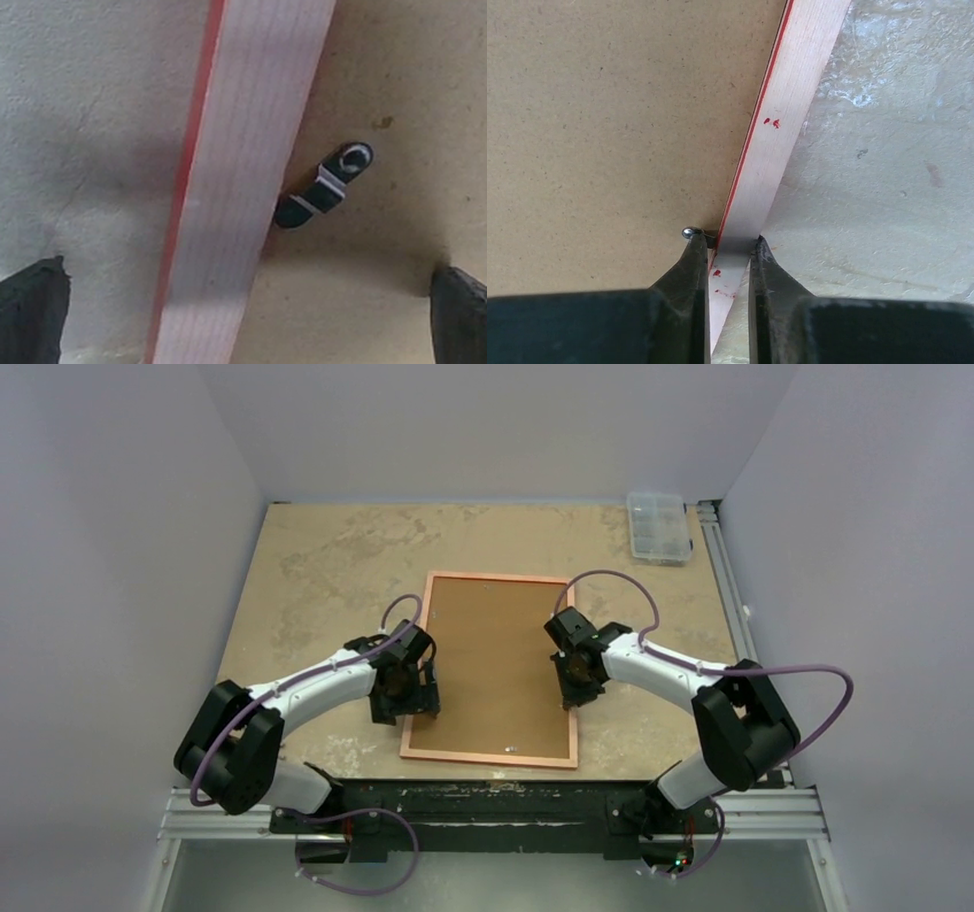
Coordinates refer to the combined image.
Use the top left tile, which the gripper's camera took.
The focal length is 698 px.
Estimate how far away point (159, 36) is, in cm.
12.1
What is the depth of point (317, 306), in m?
0.168
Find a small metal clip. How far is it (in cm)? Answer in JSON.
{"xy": [326, 186], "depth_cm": 14.3}
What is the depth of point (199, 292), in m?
0.153
